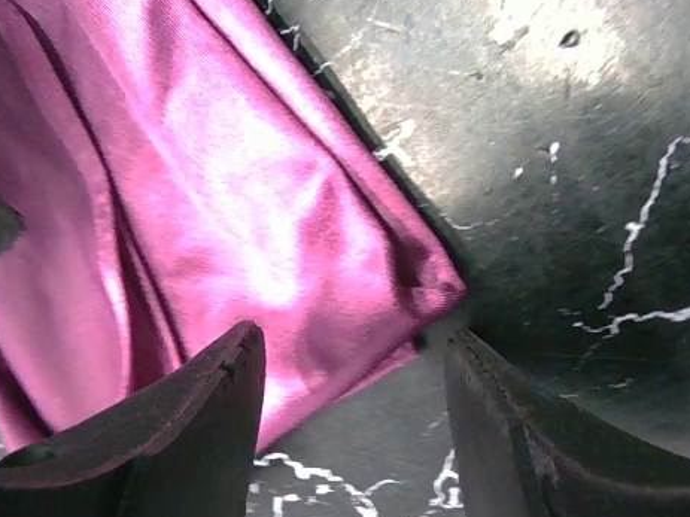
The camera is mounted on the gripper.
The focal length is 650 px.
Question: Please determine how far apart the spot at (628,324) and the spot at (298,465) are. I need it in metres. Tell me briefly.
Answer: The distance from the spot at (628,324) to the spot at (298,465) is 0.106 metres.

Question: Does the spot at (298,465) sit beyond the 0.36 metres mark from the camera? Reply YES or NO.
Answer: NO

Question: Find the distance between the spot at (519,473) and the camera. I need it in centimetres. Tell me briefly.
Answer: The estimated depth of the spot at (519,473) from the camera is 8.1 centimetres.

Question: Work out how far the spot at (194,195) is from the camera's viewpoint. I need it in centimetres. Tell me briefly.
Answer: From where the picture was taken, the spot at (194,195) is about 17.0 centimetres away.

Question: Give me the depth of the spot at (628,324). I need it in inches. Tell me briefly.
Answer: From the viewpoint of this photo, the spot at (628,324) is 5.1 inches away.

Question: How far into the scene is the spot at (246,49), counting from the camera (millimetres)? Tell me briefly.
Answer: The camera is separated from the spot at (246,49) by 150 millimetres.

